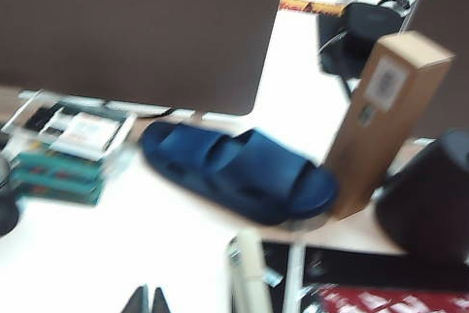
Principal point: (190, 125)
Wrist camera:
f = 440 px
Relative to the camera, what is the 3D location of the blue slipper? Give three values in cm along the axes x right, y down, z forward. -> (8.3, 6.8, 63.1)
